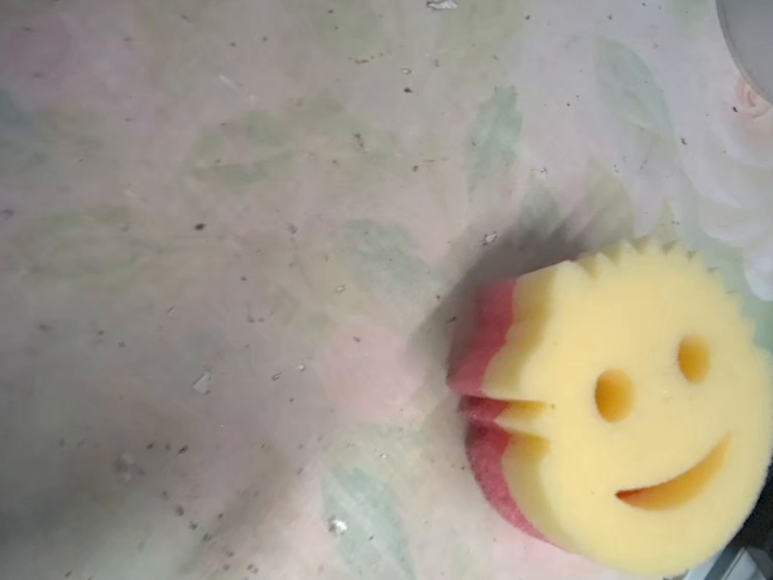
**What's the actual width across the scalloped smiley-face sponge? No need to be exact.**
Somewhere near 11 centimeters.

